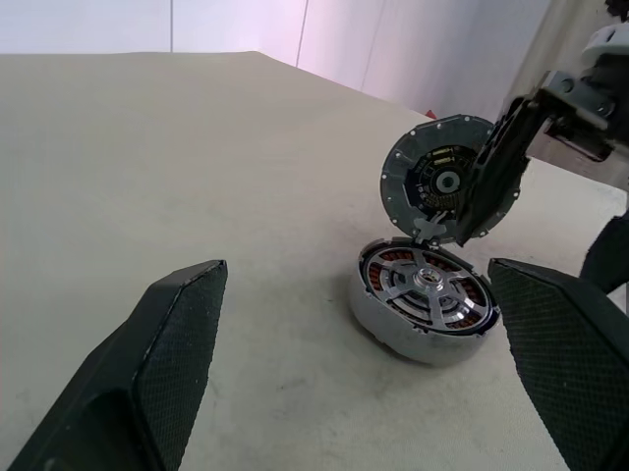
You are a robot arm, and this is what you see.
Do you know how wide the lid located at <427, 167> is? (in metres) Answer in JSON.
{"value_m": 0.051}
